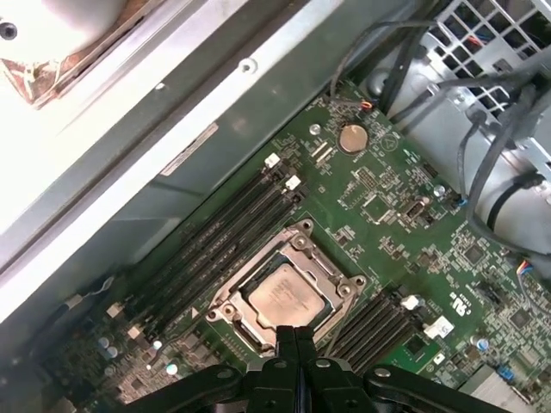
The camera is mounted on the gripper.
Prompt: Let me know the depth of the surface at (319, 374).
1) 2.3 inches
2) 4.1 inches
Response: 2

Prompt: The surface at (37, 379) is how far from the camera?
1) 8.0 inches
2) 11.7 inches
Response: 1

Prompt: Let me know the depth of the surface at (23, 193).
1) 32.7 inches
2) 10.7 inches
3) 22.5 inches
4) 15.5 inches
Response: 2

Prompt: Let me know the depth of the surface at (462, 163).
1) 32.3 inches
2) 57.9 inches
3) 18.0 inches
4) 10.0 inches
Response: 4

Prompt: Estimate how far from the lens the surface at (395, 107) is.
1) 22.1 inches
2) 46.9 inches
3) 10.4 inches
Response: 3

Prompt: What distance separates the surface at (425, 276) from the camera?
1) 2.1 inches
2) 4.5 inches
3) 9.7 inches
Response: 3

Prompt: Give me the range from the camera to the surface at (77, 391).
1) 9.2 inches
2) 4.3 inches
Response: 1

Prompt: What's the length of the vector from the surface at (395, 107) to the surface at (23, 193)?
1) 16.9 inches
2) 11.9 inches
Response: 2

